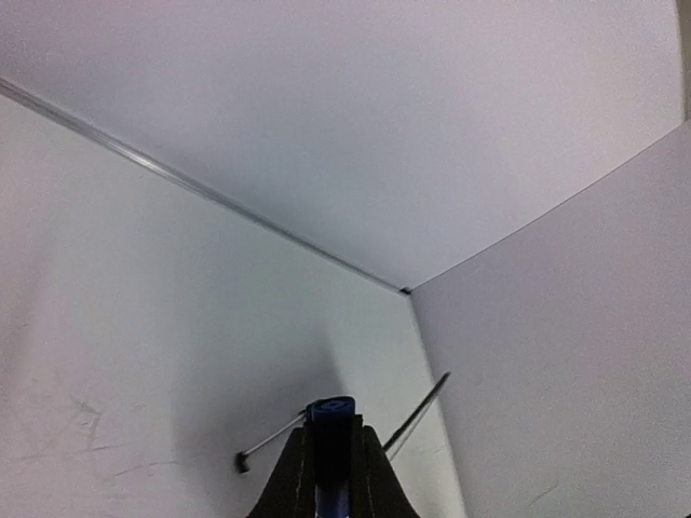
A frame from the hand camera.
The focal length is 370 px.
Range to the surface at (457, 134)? Roughly 60.9 cm.
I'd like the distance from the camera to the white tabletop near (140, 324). 38.4 cm or so.
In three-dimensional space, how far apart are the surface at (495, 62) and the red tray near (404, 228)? There isn't a red tray in this view.
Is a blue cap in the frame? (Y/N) Y
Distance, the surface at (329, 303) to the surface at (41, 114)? I'd say 60.1 cm.
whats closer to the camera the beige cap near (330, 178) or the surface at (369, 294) I don't see the beige cap anywhere in the frame.
